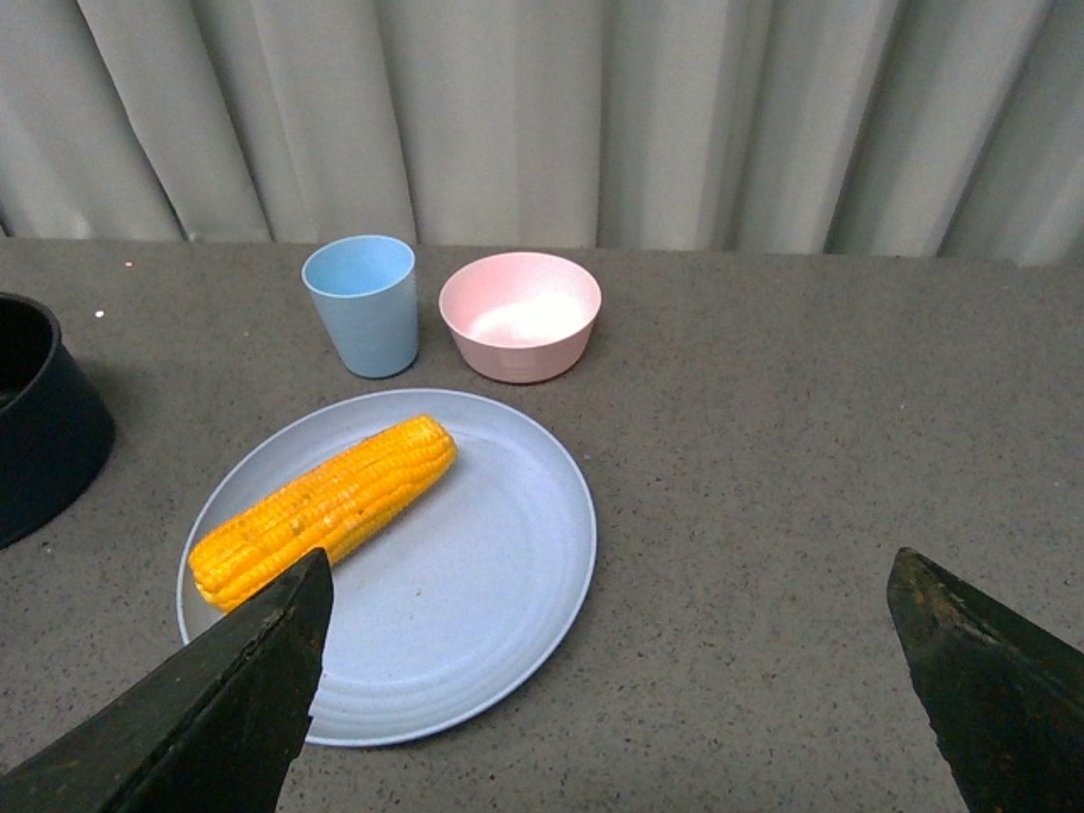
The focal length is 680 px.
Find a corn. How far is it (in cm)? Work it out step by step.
Position in the image: (332, 508)
Endpoints: (200, 592), (450, 437)
Apparent size = sqrt((450 - 200)^2 + (592 - 437)^2) = 294 px
Actual size: about 15.4 cm
Distance = focal length * actual size / apparent size = 680 * 15.4 / 294 = 35.6 cm
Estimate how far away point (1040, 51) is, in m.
0.525
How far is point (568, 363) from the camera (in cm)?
49.3
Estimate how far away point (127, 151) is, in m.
0.594
